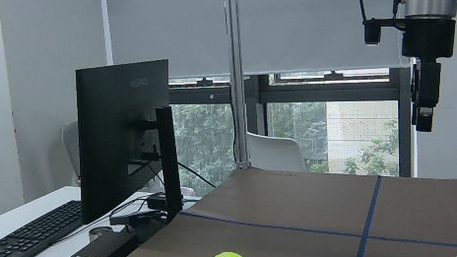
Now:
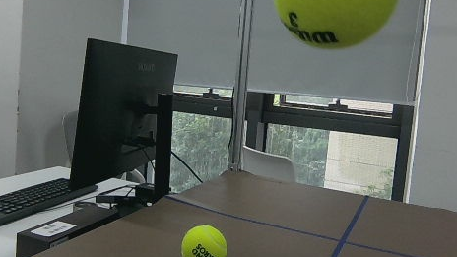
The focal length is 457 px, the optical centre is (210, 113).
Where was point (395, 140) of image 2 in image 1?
[395, 102]
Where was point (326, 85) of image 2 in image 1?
[318, 58]
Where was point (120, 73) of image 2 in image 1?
[114, 96]
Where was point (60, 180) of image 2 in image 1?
[70, 203]
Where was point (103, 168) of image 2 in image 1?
[113, 195]
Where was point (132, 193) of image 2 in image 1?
[145, 206]
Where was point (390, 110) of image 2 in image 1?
[386, 73]
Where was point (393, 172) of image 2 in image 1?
[397, 134]
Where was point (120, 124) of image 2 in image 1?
[123, 146]
